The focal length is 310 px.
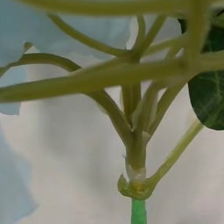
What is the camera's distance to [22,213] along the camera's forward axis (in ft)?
0.487

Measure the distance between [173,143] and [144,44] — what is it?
0.137 ft

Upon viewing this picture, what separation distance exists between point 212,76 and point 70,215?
0.296ft

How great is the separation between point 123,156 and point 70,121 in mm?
26

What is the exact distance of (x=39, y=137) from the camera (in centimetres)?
13.5

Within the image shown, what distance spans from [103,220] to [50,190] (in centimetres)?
2.7

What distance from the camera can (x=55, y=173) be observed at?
13.8 cm

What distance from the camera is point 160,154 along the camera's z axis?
0.405 ft

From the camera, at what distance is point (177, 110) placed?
113 millimetres

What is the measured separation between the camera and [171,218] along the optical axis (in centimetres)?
13.1

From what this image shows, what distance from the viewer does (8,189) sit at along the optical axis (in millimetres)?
139

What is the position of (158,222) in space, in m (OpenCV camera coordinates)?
(0.020, 0.048, 0.133)

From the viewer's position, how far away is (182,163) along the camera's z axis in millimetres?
122

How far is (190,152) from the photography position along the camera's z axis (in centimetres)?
12.0

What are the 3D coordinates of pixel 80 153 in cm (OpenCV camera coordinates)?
(-1.3, 1.7, 13.2)

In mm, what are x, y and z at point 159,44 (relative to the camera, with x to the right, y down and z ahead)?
(16, -24, 104)

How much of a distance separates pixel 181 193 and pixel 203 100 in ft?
0.146
